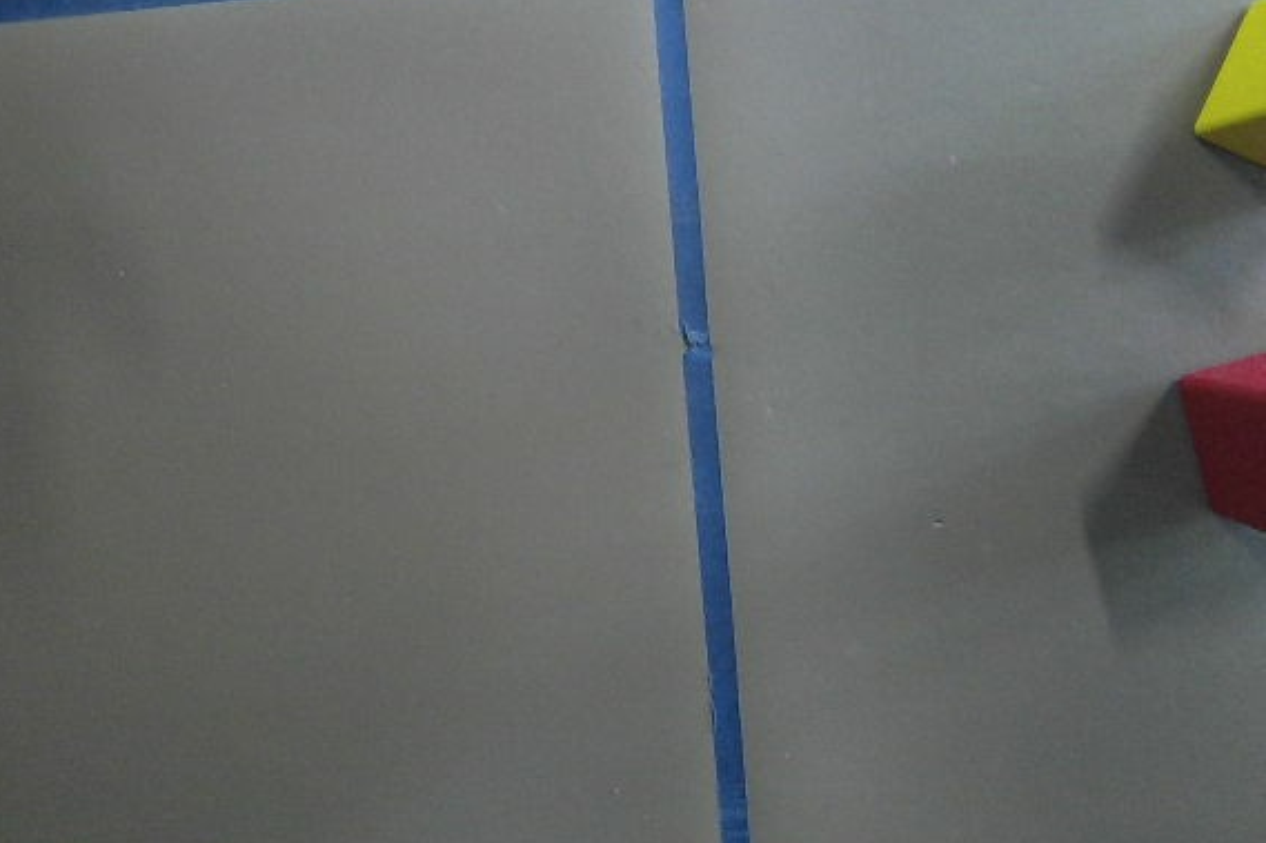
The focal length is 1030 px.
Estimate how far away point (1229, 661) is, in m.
0.352
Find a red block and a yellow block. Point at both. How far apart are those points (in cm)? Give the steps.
Red block: at (1224, 399), depth ~ 32.1 cm
Yellow block: at (1233, 116), depth ~ 32.0 cm
Offset across the image ~ 8.8 cm
Depth offset = 32.1 - 32.0 = 0.1 cm
Straight-line distance = sqrt(offset across the image**2 + depth offset**2) = sqrt(8.8**2 + 0.1**2) = 8.8 cm
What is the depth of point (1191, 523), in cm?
35.0
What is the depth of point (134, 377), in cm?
35.7
